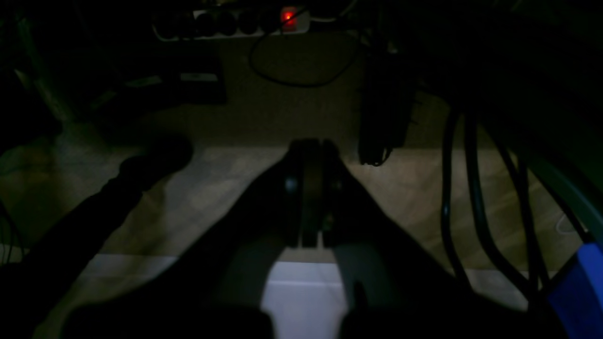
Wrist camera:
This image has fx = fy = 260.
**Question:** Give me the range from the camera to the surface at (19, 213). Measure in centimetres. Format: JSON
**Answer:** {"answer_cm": 102.4}

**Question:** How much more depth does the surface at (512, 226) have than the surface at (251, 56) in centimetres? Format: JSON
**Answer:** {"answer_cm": 37.9}

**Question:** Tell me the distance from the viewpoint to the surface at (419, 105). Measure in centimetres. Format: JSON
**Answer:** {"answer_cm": 72.8}

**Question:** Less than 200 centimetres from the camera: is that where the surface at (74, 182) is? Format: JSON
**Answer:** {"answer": true}

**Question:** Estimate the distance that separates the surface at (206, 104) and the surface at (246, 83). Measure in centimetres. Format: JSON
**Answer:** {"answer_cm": 12.1}

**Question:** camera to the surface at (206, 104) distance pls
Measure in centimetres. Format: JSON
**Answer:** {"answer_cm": 68.4}

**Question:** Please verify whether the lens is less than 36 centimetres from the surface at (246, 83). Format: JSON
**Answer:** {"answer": false}

